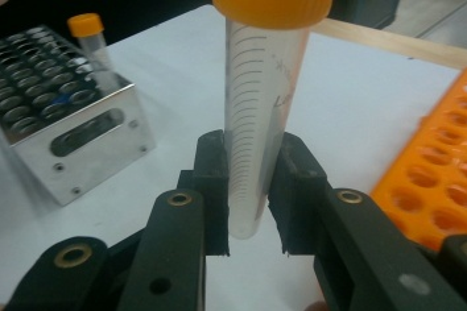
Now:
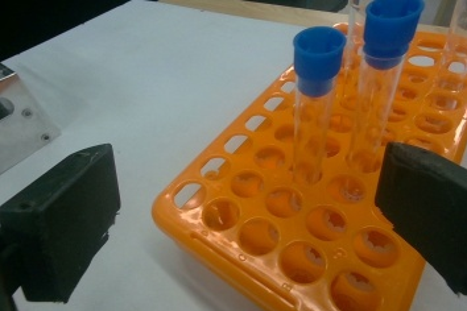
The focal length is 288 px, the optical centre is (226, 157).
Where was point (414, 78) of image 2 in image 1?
out of view
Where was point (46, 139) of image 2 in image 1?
[144, 150]
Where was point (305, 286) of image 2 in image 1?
out of view
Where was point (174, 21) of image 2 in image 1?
hidden
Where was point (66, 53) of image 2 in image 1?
[145, 56]
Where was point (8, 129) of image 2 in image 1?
[115, 140]
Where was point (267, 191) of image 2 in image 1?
hidden
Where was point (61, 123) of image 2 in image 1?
[154, 133]
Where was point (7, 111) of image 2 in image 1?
[115, 121]
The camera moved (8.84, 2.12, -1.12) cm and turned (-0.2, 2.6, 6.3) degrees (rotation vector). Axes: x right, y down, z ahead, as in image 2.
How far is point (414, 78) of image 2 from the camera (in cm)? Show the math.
In image 1: out of view, so can't triangulate
Estimated depth ≈ 20.0 cm
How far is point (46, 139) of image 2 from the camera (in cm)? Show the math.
In image 1: (144, 150)
Lens distortion: small
Corrected for the turn = (144, 150) rotated by (0.2, -2.6, -6.3) degrees = (129, 159)
Disparity in x = 129 − 46 = 83 px
Pixels from centre = 129 − 226 = -97 px
Depth = (focal length × move right − pixels from centre × move ahead) ÷ disparity = (288 × 8.84 − (-97) × (-1.12)) ÷ 83 = (2545.92 − 108.64) ÷ 83 = 2437.28 ÷ 83 = 29.4 cm
